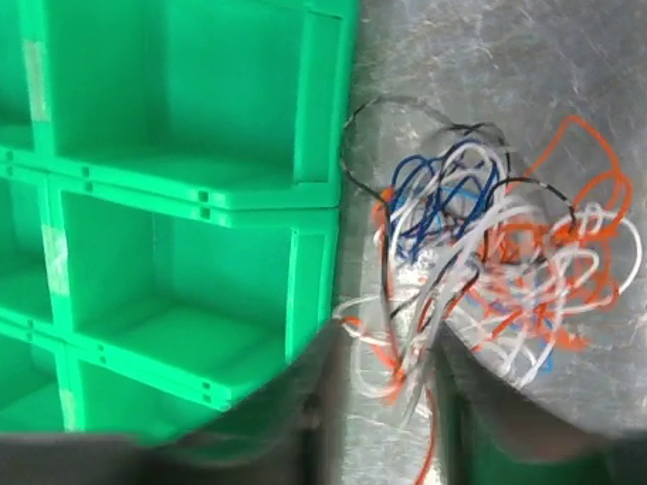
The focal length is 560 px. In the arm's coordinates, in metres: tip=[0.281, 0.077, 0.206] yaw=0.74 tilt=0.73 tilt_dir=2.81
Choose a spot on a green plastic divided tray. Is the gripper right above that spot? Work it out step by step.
Green plastic divided tray: at (189, 80)
Spot straight below the gripper: (518, 216)
Gap right in the picture ≈ -0.226 m
Gap up in the picture ≈ 0.083 m
Picture right, in the arm's axes = (cos(yaw), sin(yaw)) = (cos(0.74), sin(0.74)) = (0.738, 0.674)
Picture up, in the arm's axes = (-sin(yaw), cos(yaw)) = (-0.674, 0.738)
Move = gap right × picture right + gap up × picture up = -0.226 × (0.738, 0.674) + 0.083 × (-0.674, 0.738) = (-0.223, -0.091) m
Target = tip + move = (0.281, 0.077) + (-0.223, -0.091) = (0.058, -0.014) m
Distance to move = √((-0.223)² + (-0.091)²) = 0.241 m
Lined up (within 0.02 m)? 0.241 ≥ 0.02, so no
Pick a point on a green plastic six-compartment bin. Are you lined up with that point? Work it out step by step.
Green plastic six-compartment bin: at (145, 114)
Spot straight below the gripper: (518, 216)
Gap right in the picture ≈ -0.263 m
Gap up in the picture ≈ 0.062 m
Picture right, in the arm's axes = (cos(yaw), sin(yaw)) = (cos(0.74), sin(0.74)) = (0.738, 0.674)
Picture up, in the arm's axes = (-sin(yaw), cos(yaw)) = (-0.674, 0.738)
Move = gap right × picture right + gap up × picture up = -0.263 × (0.738, 0.674) + 0.062 × (-0.674, 0.738) = (-0.236, -0.132) m
Target = tip + move = (0.281, 0.077) + (-0.236, -0.132) = (0.045, -0.055) m
Distance to move = √((-0.236)² + (-0.132)²) = 0.270 m
Lined up (within 0.02 m)? 0.270 ≥ 0.02, so no
